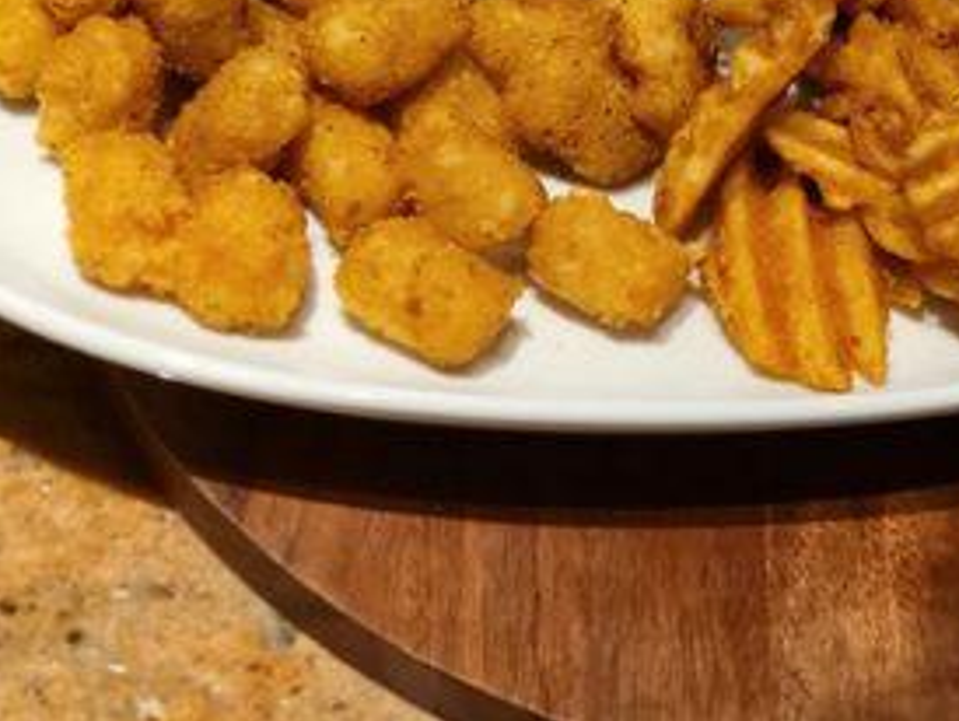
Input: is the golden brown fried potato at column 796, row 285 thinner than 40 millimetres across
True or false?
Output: True
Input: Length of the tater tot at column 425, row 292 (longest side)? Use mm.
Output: 29
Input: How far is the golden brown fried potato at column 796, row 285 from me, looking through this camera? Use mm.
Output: 505
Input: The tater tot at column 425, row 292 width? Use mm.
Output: 18
